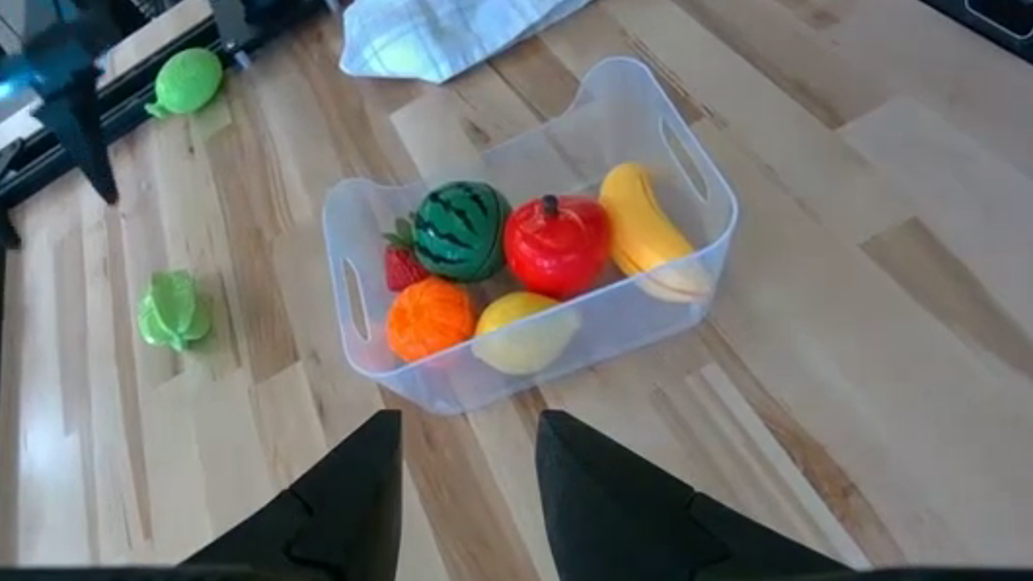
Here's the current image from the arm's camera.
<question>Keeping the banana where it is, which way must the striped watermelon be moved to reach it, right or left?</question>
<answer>Right.</answer>
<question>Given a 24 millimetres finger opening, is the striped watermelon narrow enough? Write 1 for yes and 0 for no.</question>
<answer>0</answer>
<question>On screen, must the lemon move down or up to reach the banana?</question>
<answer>Up.</answer>
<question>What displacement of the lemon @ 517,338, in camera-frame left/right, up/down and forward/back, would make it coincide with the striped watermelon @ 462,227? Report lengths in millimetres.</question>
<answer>Left: 23 millimetres / up: 60 millimetres / forward: 47 millimetres.</answer>
